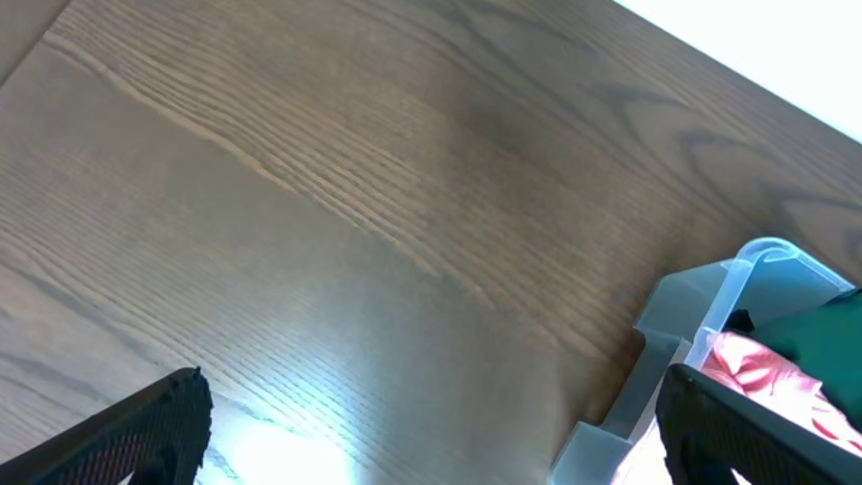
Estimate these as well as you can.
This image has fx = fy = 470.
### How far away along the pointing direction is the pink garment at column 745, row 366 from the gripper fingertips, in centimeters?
18.7

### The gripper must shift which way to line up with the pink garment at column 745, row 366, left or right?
right

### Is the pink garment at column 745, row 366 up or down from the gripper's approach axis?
down

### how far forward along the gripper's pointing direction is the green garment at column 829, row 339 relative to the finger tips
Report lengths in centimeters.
18.8

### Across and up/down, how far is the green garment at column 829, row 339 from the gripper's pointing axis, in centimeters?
28.7 right, 14.4 down

